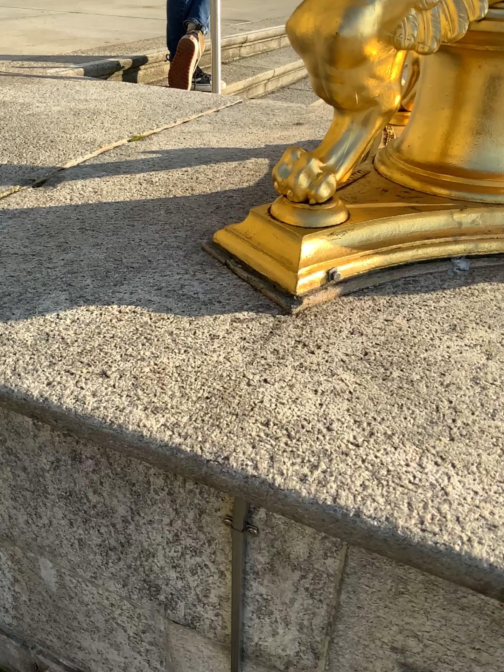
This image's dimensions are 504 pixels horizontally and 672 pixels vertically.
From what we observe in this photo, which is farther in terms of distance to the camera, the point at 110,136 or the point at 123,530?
the point at 110,136

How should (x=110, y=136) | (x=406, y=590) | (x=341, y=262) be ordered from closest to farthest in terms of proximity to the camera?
(x=406, y=590), (x=341, y=262), (x=110, y=136)

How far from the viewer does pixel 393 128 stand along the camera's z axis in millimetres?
932

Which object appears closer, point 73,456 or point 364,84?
point 364,84

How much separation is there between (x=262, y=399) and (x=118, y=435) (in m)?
0.15

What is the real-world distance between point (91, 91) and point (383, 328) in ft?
4.69

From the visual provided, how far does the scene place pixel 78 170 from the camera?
1.09 metres

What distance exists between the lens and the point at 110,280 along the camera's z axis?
2.44ft

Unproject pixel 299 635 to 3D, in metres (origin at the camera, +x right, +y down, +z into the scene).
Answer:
(0.07, 0.44, 0.80)

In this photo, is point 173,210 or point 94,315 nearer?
point 94,315

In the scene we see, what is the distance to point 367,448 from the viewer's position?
1.67 feet

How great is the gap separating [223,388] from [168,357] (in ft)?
0.26

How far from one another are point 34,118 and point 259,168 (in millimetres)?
658

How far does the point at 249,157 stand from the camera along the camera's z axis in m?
1.19

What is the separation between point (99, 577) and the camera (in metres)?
0.98

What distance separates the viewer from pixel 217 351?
625mm

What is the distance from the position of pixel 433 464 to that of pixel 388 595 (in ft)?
0.89

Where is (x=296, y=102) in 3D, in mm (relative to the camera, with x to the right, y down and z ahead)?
(137, -677, 1662)

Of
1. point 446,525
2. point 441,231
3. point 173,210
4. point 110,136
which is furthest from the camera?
point 110,136

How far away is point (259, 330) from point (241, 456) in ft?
0.64

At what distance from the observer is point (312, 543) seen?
2.26ft

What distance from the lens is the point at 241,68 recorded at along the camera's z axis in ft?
12.0

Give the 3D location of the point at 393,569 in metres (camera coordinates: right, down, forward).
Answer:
(0.17, 0.28, 0.64)
